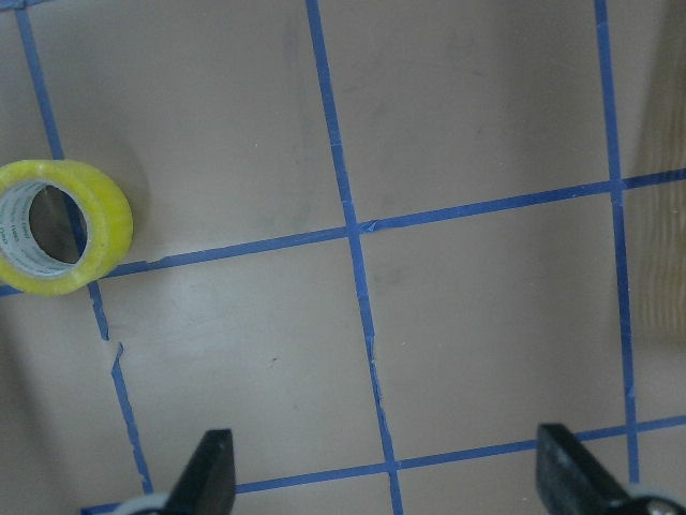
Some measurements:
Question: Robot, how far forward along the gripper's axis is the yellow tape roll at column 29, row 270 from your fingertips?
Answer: Close to 261 mm.

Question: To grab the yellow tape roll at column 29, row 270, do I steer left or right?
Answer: Hmm, left.

